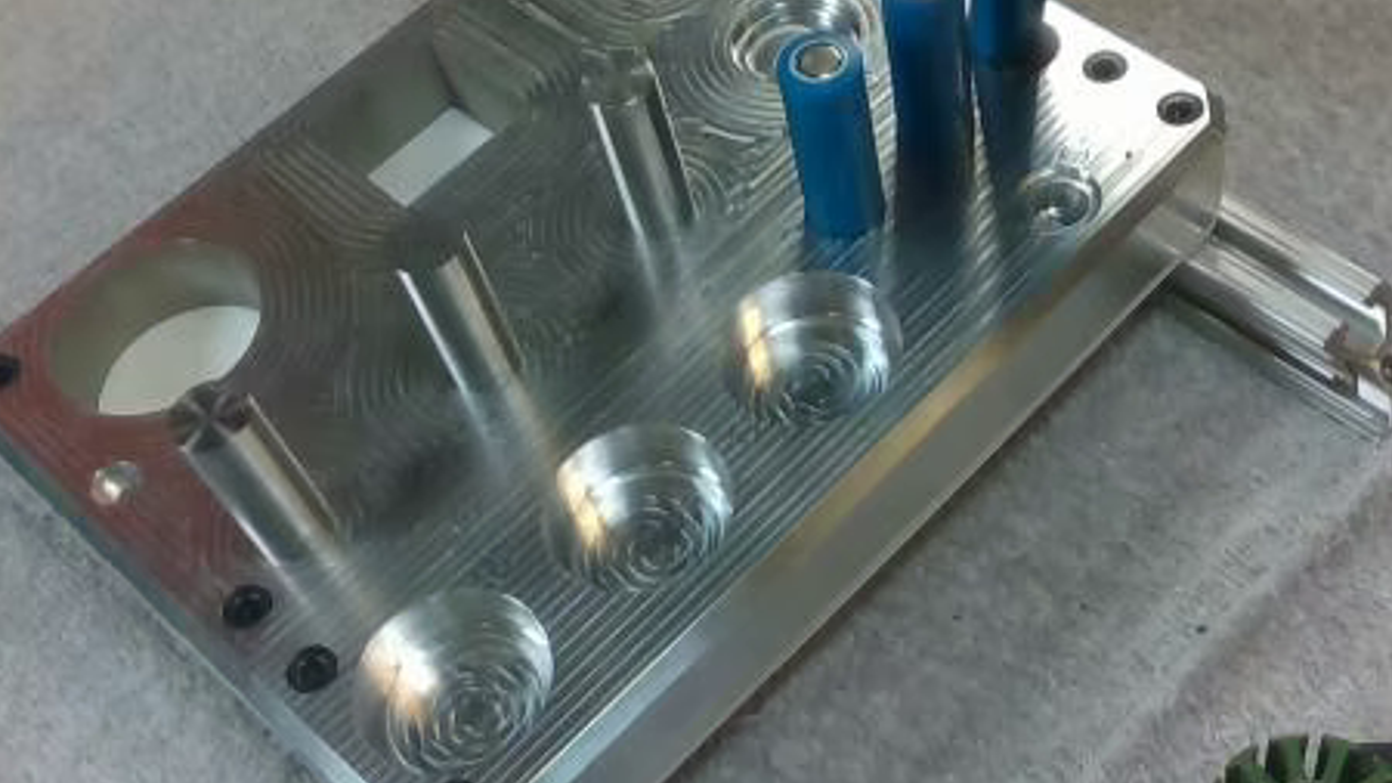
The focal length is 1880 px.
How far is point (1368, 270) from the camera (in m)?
0.45
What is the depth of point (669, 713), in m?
0.37
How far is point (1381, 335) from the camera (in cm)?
42.1
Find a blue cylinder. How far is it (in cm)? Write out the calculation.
Location: (821, 66)
Edges: (813, 34), (852, 237)
Size in pixels = √((852 − 813)² + (237 − 34)²) = 207 px
Real size ≈ 4.5 cm
Depth = focal length × real size / size in pixels = 1880 × 4.5 / 207 = 40.9 cm
